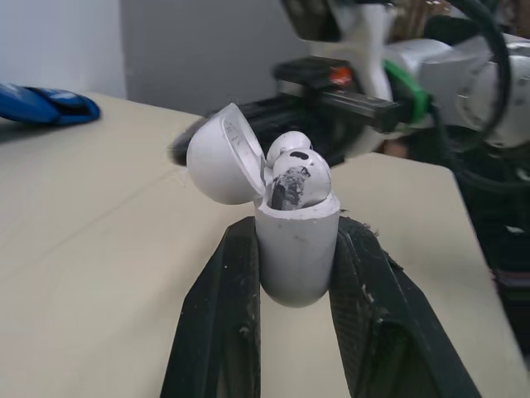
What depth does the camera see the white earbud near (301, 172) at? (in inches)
The white earbud near (301, 172) sits about 2.9 inches away.
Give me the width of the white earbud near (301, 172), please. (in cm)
1.3 centimetres
